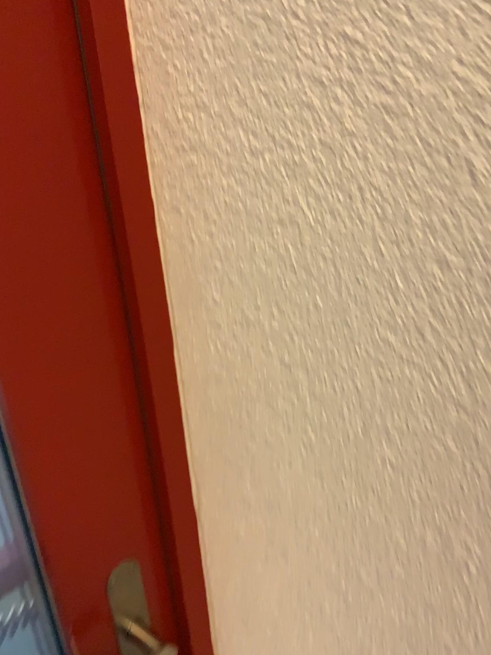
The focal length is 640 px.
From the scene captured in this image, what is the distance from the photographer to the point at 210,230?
1.53 feet

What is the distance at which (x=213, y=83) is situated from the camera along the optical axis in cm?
42

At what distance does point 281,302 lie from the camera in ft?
1.45

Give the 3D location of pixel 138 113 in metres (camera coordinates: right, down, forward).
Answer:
(-0.08, -0.16, 0.48)

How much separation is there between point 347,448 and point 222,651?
38 centimetres

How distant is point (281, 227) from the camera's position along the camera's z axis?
0.42 m

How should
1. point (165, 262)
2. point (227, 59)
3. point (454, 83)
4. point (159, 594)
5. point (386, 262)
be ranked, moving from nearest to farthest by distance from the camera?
1. point (454, 83)
2. point (386, 262)
3. point (227, 59)
4. point (165, 262)
5. point (159, 594)

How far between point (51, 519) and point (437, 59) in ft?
1.41

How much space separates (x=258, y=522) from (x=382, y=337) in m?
0.25

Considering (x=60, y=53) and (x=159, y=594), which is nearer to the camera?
(x=60, y=53)

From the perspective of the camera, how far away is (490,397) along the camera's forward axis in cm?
35

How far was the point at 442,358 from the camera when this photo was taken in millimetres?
366

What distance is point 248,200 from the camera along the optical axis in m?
0.43

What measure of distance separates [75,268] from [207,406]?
0.16 meters

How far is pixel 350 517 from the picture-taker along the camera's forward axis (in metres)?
0.46

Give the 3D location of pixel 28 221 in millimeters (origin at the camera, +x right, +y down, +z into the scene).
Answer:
(-153, -75, 456)

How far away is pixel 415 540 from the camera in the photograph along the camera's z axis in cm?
43

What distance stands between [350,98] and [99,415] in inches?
13.2

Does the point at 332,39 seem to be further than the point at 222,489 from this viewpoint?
No

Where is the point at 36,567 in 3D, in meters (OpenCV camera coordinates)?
(-0.17, 0.20, 0.53)

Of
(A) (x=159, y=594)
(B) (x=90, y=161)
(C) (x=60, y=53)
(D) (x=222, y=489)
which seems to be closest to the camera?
(C) (x=60, y=53)

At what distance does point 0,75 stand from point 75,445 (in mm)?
288
